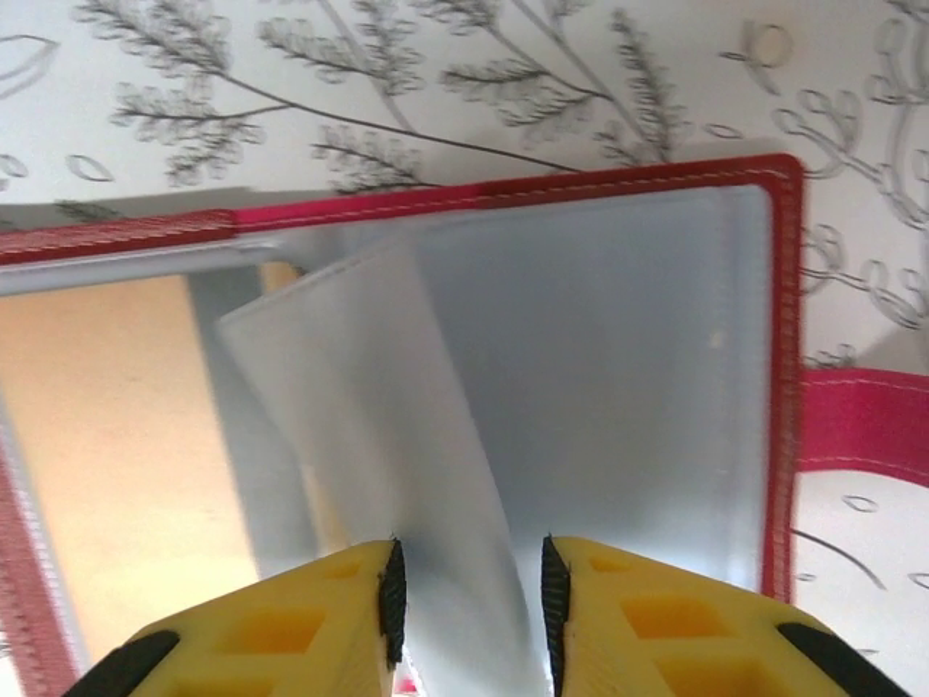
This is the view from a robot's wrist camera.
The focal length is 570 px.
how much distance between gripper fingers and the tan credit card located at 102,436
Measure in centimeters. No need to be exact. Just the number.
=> 7
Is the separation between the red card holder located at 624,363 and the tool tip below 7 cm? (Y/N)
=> Y
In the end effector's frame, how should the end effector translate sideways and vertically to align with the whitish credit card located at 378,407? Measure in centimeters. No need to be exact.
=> left by 2 / up by 2
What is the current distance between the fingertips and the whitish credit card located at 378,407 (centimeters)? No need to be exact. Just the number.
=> 3
